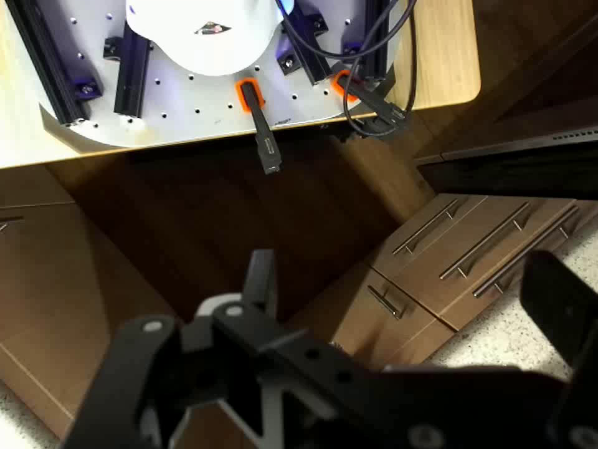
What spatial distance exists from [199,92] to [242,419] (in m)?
0.484

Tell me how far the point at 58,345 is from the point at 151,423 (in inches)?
29.73

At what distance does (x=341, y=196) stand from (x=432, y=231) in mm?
370

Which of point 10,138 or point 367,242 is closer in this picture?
point 10,138

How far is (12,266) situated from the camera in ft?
2.610

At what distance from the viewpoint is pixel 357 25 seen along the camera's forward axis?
526 millimetres

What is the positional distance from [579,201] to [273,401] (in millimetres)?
759

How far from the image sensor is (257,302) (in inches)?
4.97

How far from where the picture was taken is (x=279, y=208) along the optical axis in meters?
1.388

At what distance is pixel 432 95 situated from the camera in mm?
575

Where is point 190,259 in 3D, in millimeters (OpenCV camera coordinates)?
(-321, 103, 1373)

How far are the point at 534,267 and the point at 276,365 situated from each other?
0.341 feet

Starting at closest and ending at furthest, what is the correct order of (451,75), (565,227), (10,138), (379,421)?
(379,421) < (10,138) < (451,75) < (565,227)

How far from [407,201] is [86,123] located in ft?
3.484

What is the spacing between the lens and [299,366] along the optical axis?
0.289 ft

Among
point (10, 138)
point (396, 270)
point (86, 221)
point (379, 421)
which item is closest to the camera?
point (379, 421)

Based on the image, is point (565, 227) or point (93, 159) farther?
point (93, 159)

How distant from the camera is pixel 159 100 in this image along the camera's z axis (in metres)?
0.536

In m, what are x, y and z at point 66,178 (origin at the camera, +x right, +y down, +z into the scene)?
(-0.659, -0.130, 1.324)

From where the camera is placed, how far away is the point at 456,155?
111.0 cm

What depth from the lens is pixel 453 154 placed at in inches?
44.24

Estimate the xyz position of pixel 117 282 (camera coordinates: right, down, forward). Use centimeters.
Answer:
(-44.3, 14.1, 113.6)

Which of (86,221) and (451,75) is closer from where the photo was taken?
(451,75)
